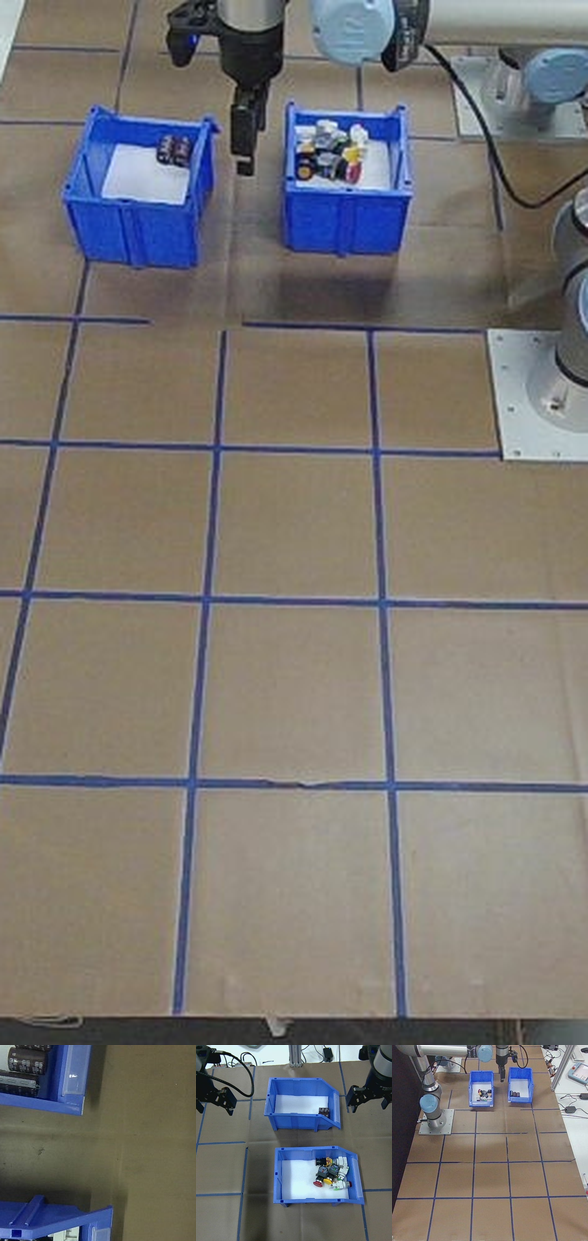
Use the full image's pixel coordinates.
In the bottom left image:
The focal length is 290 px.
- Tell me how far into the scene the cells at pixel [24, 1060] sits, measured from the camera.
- Roughly 37 centimeters from the viewpoint.
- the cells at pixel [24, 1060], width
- 3 centimeters, roughly.
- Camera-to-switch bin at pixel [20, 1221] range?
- It's about 33 centimeters away.
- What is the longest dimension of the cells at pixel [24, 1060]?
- 5 centimeters end to end.
